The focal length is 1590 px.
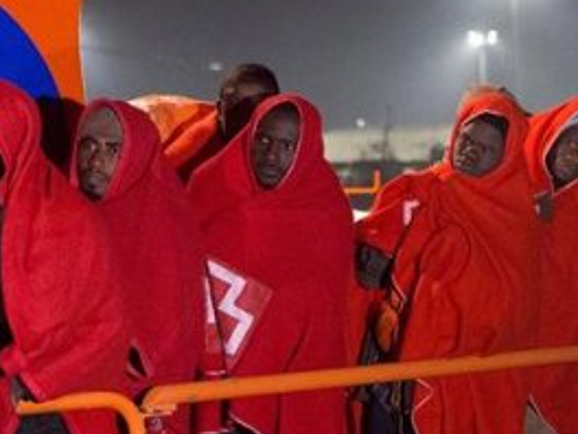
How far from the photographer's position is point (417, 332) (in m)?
5.03

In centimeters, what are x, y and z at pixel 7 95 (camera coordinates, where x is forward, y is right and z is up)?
(395, -68, 30)

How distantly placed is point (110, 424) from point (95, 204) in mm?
669

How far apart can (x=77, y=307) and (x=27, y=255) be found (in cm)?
19

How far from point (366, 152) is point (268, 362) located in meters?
45.4

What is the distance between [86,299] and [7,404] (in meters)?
0.35

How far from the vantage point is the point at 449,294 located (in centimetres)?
500

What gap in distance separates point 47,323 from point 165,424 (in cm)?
73

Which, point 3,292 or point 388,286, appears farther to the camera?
point 388,286

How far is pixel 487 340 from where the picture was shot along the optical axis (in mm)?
5032

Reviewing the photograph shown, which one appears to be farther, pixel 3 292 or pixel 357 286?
pixel 357 286

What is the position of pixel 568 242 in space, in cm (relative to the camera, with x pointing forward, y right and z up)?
(540, 96, -9)

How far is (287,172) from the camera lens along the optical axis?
16.1ft

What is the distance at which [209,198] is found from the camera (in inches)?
197

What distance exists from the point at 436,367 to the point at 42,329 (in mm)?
1184

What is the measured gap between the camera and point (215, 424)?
491cm

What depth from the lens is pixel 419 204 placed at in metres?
5.17

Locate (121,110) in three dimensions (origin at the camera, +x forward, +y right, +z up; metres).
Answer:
(4.43, -0.46, 0.29)

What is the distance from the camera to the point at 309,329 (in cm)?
489

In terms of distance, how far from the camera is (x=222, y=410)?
16.2 feet

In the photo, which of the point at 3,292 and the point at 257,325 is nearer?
the point at 3,292
